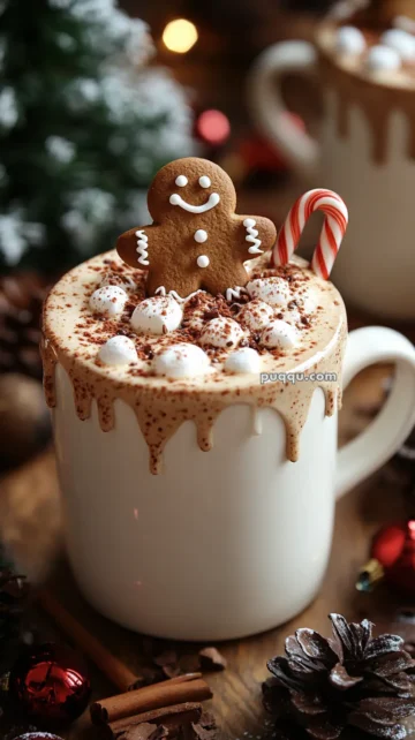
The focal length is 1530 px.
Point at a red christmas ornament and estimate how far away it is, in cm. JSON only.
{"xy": [50, 684], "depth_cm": 43.3}
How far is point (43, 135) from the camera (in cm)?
61.0
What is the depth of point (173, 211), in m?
0.448
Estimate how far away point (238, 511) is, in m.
0.439
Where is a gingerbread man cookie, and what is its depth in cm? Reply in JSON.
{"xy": [195, 232], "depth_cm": 45.1}
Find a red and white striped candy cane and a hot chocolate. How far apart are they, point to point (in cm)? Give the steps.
Red and white striped candy cane: at (326, 233), depth ≈ 45.9 cm
Hot chocolate: at (193, 347), depth ≈ 42.5 cm
Difference across the image ≈ 5.3 cm
Depth difference = 45.9 − 42.5 = 3.4 cm
Total distance = √(difference across the image² + depth difference²) = √(5.3² + 3.4²) = 6.3 cm
